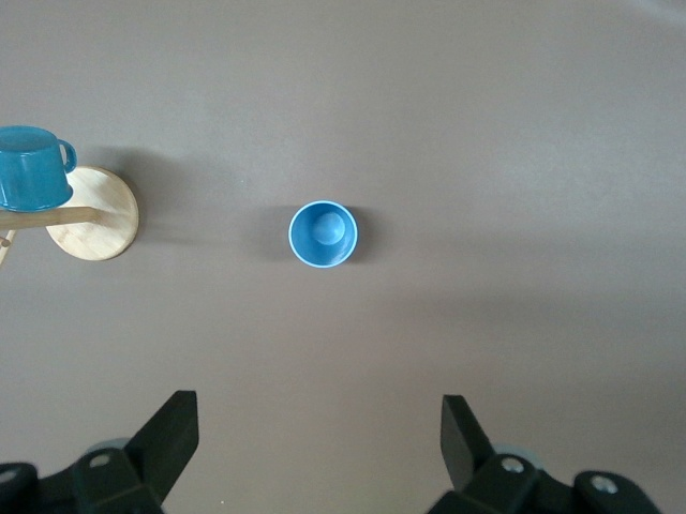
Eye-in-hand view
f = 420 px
| gripper line-up move for the blue cup at (34, 170) (centimetres; count right and down as positive) | -31.3, -13.3 |
| forward gap from the jaw tips along the gripper's pointing direction to the blue cup at (34, 170) (centimetres) | 27.4 |
